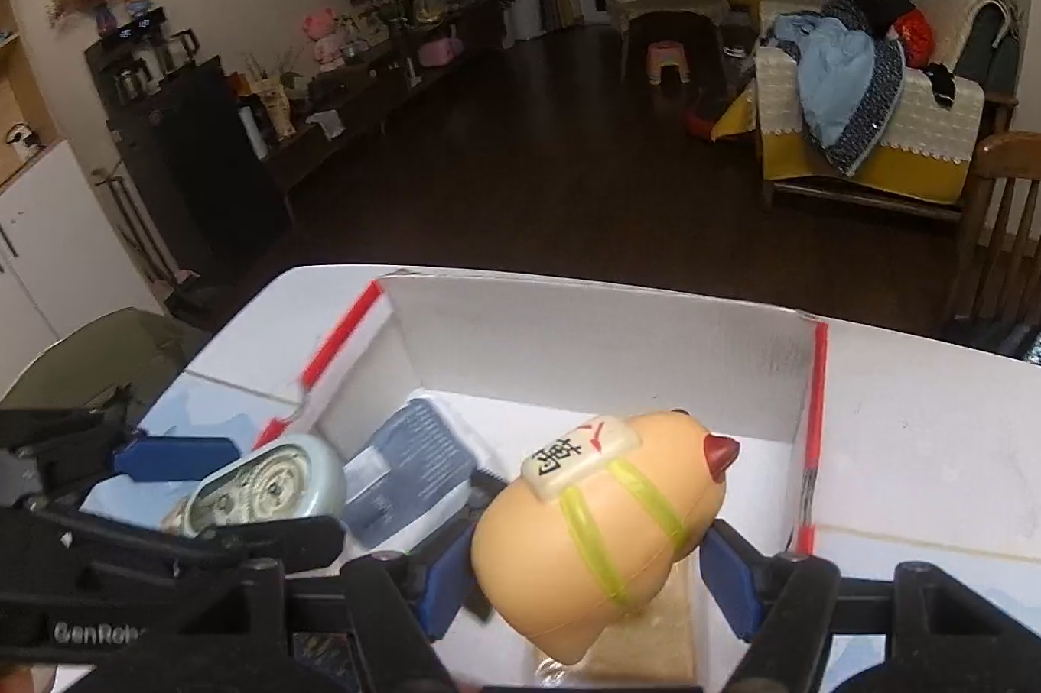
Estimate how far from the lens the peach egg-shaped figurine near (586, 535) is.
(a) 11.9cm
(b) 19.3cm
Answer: a
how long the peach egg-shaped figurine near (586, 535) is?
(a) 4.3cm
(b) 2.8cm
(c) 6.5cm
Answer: c
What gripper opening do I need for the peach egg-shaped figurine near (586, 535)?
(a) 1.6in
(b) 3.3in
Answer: a
